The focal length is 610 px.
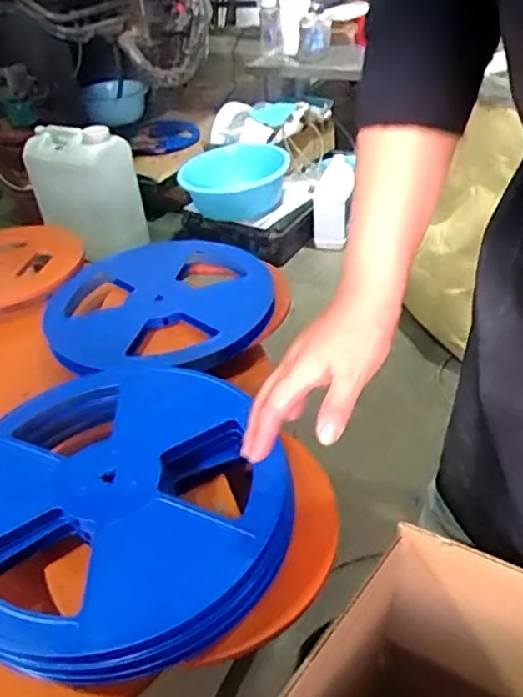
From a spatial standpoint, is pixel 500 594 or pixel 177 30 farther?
pixel 177 30

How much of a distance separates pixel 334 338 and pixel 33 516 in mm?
316

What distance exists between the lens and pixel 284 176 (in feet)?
6.317

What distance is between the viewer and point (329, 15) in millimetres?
2118

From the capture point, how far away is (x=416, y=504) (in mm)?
1281

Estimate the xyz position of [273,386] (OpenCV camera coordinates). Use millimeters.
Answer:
(9, 29, 463)

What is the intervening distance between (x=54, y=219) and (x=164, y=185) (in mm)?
655

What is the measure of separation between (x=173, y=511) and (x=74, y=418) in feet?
0.669

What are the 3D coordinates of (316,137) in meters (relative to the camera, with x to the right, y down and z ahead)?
(0.188, -0.724, 2.097)

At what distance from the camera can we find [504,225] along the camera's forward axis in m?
0.562

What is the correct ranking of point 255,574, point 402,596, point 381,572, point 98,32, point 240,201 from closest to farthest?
1. point 255,574
2. point 381,572
3. point 402,596
4. point 240,201
5. point 98,32

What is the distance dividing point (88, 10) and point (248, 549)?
6.898 ft

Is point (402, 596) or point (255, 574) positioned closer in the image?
point (255, 574)

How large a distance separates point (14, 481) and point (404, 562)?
14.95 inches

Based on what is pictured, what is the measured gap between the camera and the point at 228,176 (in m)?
1.910

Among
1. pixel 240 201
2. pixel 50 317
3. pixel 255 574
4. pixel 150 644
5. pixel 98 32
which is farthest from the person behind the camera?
pixel 98 32

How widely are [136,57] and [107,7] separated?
0.189 m

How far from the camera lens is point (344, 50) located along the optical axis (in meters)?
2.200

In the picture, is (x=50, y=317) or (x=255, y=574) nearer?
(x=255, y=574)

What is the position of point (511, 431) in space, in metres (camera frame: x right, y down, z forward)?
(0.218, 0.072, 0.539)

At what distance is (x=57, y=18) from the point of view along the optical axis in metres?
1.929

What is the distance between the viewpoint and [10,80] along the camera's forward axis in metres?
2.022

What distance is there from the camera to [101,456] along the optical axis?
1.926 feet
